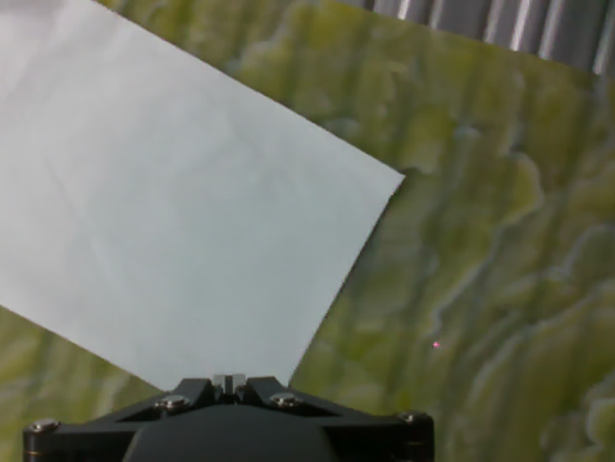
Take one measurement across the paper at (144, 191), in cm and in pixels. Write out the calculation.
Real size: about 20.8 cm
Edge pixels: (67, 337), (210, 68)
Apparent size = sqrt((210 - 67)^2 + (337 - 68)^2) = 305 px
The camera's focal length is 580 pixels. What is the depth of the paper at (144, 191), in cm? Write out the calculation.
Distance = focal length * real size / apparent size = 580 * 20.8 / 305 = 39.6 cm
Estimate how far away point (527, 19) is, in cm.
39.5
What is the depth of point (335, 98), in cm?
39.4
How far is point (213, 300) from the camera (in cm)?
39.8
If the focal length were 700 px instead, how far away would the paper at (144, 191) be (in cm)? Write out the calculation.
Distance = focal length * real size / apparent size = 700 * 20.8 / 305 = 47.7 cm
